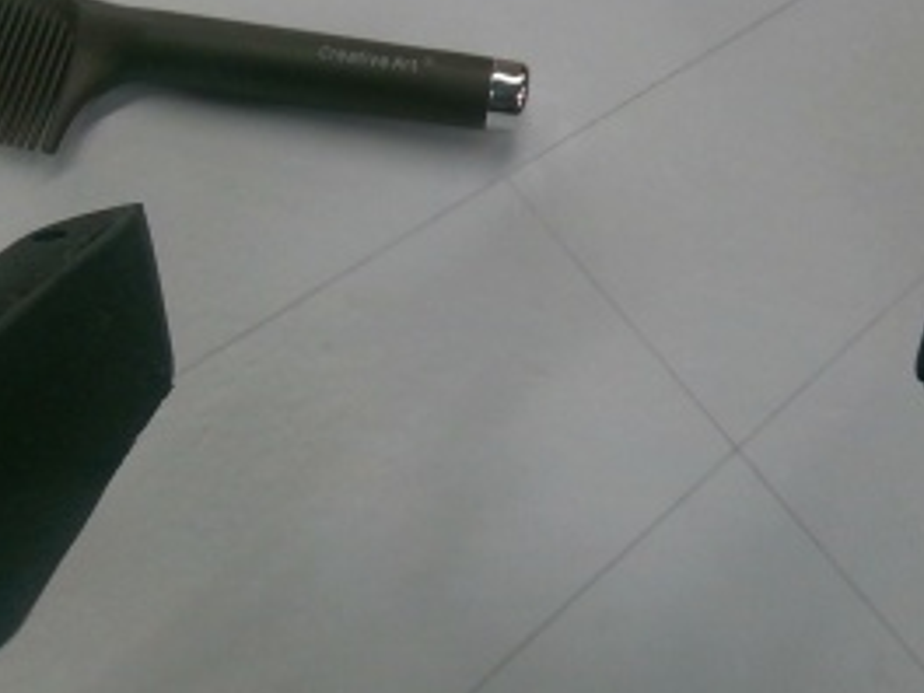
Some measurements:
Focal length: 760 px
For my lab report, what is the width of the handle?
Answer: Close to 0.7 inches.
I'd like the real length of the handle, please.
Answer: Maybe 4.0 inches.
